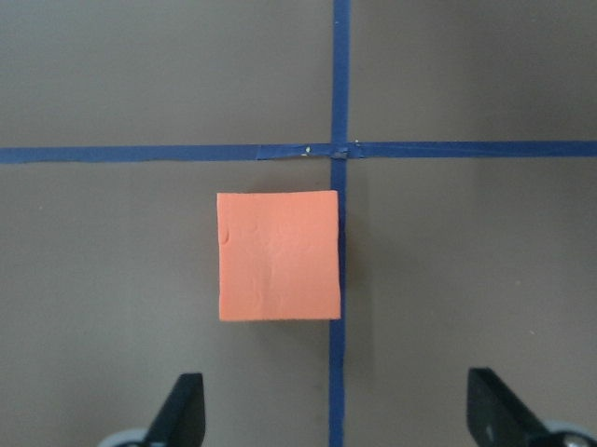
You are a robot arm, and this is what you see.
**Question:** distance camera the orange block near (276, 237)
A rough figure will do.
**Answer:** Estimated at 22 cm.

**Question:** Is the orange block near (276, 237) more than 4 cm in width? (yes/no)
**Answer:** yes

